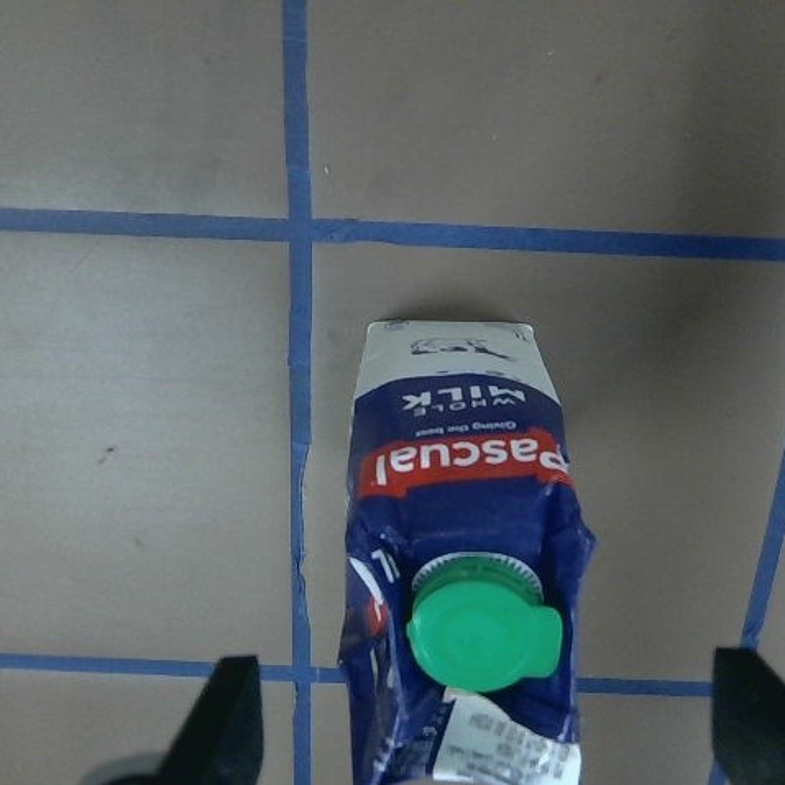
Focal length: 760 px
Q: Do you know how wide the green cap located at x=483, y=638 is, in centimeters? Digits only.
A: 3.5
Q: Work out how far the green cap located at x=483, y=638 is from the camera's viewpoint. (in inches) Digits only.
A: 6.9
